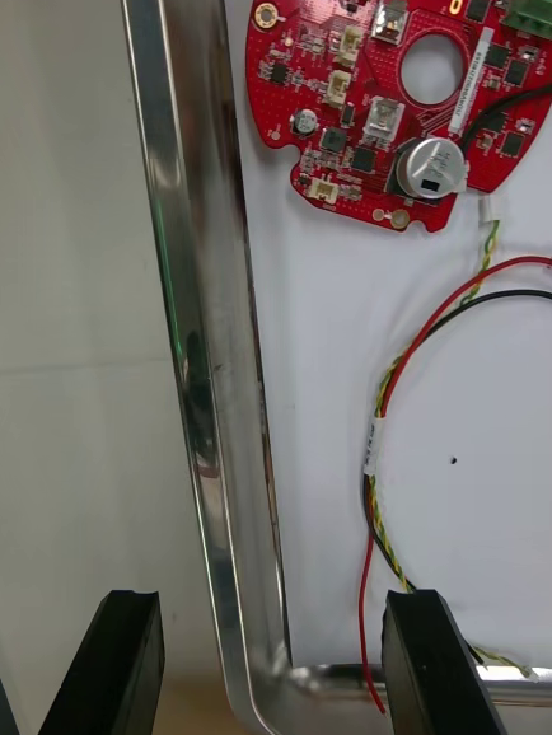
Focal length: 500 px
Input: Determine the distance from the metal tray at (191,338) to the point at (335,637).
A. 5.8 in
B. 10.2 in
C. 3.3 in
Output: A
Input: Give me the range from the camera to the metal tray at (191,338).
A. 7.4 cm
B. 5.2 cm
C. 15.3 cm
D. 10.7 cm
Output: C
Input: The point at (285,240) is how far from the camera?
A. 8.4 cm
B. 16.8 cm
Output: B
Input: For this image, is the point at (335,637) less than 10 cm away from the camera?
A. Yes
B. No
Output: B
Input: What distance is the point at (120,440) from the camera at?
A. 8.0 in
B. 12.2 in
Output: A
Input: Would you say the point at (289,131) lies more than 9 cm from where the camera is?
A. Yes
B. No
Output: A
